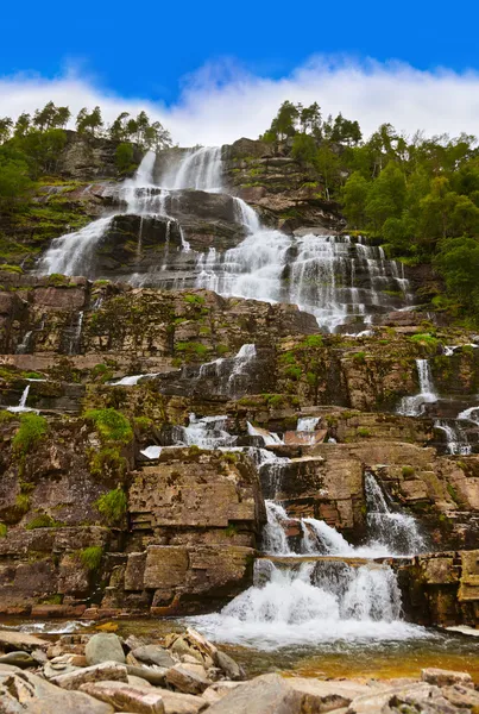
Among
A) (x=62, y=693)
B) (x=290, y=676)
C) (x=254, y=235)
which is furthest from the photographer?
(x=254, y=235)

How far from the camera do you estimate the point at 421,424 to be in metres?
20.1

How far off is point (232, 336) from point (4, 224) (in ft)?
103

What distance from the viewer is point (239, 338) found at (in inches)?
1245

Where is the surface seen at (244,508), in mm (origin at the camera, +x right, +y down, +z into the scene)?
(106, 3389, 12242)

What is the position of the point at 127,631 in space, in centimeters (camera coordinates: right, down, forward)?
(-182, 445, 890)

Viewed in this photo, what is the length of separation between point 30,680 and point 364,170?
212 feet

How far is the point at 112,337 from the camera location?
32.9m

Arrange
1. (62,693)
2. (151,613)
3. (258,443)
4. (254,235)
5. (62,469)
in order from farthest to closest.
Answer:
1. (254,235)
2. (258,443)
3. (62,469)
4. (151,613)
5. (62,693)

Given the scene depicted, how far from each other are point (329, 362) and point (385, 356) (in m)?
2.71

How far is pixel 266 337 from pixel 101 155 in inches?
2117

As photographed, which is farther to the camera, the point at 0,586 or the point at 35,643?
the point at 0,586

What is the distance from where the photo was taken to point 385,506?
14500 mm

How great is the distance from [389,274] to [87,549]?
3679cm

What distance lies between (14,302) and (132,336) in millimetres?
7566

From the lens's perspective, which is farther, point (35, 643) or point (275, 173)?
point (275, 173)

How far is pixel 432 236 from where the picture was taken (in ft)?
152

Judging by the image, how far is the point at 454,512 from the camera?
13.9m

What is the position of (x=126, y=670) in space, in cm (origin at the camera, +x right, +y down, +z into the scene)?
(-110, 304, 531)

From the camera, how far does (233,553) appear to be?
1092 centimetres

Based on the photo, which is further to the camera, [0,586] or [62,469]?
[62,469]

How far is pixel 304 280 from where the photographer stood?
41.2m

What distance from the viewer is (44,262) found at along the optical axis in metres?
44.5
